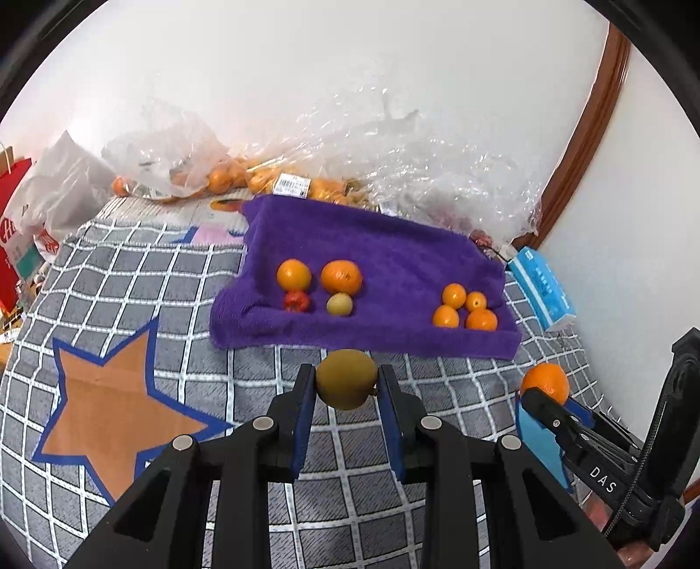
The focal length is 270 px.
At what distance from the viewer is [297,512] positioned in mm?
140

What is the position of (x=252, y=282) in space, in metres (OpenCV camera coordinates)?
(-0.081, -0.019, 0.223)

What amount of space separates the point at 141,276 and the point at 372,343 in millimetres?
252

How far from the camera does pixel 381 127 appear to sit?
37.8 cm

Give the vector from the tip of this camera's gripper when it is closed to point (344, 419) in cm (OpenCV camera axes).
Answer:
(0.0, 5.8, 7.3)

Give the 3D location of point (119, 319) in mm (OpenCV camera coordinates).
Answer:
(-215, 14, 189)

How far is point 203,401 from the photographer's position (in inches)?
6.88

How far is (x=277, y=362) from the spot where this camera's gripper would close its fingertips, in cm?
10.5

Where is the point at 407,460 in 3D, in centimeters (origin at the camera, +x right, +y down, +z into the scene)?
(1.7, 4.4, 6.5)

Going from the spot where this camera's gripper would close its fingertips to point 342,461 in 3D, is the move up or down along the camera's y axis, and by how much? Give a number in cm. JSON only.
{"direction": "down", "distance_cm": 8.3}

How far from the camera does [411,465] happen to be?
63 millimetres

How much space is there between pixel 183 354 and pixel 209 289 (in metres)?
0.075

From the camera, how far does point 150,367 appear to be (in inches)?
6.84

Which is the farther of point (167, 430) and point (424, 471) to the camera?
point (167, 430)

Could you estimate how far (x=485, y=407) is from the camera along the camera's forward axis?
246 millimetres

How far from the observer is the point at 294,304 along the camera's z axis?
0.242 metres

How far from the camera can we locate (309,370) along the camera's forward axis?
0.110 m

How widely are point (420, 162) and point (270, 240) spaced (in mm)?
271

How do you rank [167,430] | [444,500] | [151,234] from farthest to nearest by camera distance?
1. [151,234]
2. [167,430]
3. [444,500]

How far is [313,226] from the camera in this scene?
0.348m

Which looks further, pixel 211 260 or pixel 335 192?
pixel 335 192

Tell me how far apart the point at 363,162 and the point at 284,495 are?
0.446 m

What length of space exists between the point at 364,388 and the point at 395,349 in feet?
0.515

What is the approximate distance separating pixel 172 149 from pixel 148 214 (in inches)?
4.48

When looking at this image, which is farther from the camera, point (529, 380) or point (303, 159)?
point (303, 159)

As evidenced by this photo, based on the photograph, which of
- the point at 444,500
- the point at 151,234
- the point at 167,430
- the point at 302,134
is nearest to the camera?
the point at 444,500

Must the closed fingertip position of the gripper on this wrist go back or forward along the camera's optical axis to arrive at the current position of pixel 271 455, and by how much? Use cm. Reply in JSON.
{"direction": "back", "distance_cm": 6.5}
